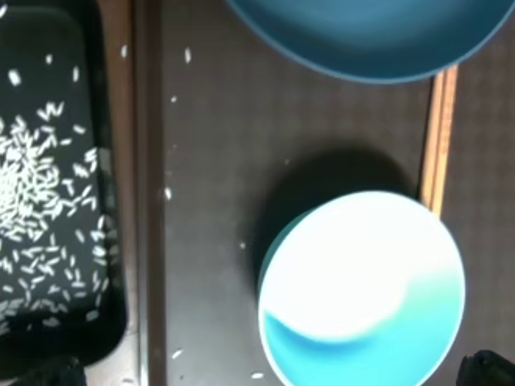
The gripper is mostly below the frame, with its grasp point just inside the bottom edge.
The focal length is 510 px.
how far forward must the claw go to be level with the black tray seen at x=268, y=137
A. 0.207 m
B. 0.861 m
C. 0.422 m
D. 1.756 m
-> A. 0.207 m
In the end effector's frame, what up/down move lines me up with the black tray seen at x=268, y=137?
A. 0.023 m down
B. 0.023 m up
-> A. 0.023 m down
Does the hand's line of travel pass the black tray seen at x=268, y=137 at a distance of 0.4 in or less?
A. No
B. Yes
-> A. No
